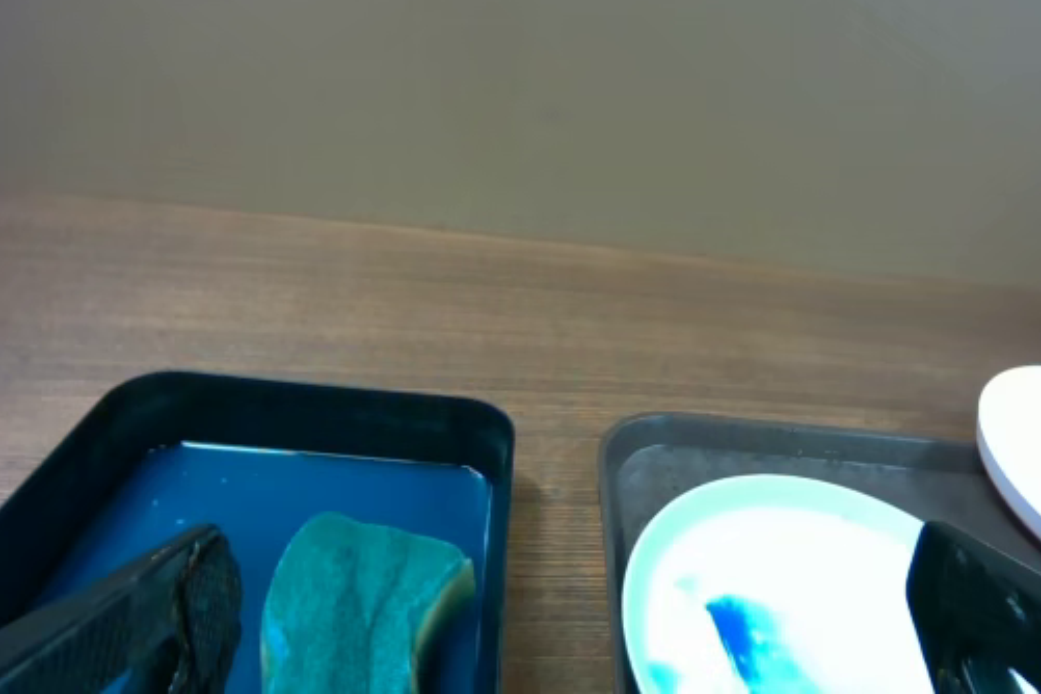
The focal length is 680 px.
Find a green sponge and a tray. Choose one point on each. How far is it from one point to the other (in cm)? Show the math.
Green sponge: pixel (372, 586), depth ≈ 24.8 cm
Tray: pixel (668, 451), depth ≈ 38.6 cm
Offset in the image plane ≈ 13.0 cm
Depth offset = 38.6 − 24.8 = 13.8 cm
Distance = √(offset in the image plane² + depth offset²) = √(13.0² + 13.8²) = 19.0 cm
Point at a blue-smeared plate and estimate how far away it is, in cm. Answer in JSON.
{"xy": [769, 559], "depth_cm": 32.0}
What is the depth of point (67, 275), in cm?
45.5
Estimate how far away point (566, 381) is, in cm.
43.4
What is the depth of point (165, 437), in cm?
32.8
